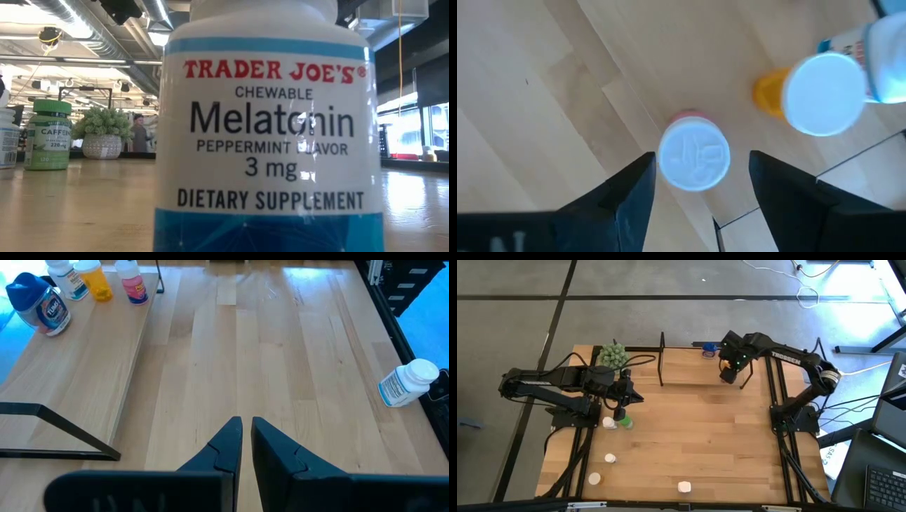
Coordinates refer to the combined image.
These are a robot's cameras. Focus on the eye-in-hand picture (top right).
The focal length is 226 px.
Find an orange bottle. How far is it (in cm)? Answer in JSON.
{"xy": [818, 95], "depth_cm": 12.0}
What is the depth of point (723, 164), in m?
0.099
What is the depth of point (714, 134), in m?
0.098
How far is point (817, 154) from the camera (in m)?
0.199
